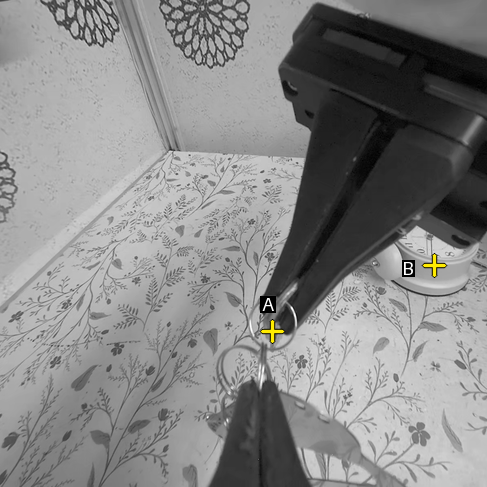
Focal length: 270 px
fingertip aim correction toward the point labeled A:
right by 1cm, up by 1cm
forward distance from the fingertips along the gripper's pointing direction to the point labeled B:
22cm
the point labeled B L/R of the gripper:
right
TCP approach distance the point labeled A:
2cm
